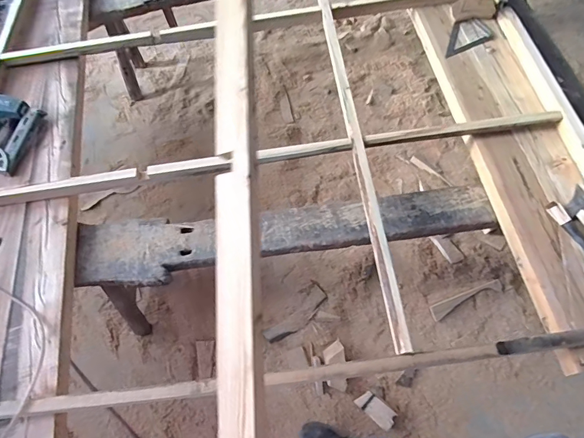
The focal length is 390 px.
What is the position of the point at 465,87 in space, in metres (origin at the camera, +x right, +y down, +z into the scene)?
(0.571, -0.435, 1.295)

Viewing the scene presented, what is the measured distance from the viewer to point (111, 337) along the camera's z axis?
4.969ft

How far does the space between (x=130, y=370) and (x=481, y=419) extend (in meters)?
1.240

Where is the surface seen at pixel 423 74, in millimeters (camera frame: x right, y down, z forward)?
(687, -751, 2046)

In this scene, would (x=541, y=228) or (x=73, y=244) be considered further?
(x=73, y=244)

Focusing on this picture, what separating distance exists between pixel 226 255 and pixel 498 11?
1489mm

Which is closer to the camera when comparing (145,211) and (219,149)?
(219,149)

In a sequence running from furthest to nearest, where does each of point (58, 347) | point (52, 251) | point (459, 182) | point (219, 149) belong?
point (459, 182)
point (52, 251)
point (58, 347)
point (219, 149)

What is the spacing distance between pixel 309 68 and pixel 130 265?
4.883 feet

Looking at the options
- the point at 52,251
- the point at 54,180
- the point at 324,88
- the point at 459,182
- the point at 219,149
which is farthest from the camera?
the point at 324,88

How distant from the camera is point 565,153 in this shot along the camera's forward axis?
1.150 meters

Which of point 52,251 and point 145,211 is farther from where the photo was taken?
point 145,211

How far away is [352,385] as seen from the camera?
1.359 m

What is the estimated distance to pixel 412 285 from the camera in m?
1.503

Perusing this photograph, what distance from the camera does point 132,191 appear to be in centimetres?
178.7

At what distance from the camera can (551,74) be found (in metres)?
1.236

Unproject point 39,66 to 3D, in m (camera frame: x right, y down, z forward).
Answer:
(-0.963, -0.579, 1.496)

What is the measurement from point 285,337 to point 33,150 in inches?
42.39

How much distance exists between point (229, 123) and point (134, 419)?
1.273 m

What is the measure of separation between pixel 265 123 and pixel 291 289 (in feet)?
2.781

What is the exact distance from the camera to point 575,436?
50.83 inches

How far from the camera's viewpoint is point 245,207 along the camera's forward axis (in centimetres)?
50.0

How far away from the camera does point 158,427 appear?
136.3 centimetres
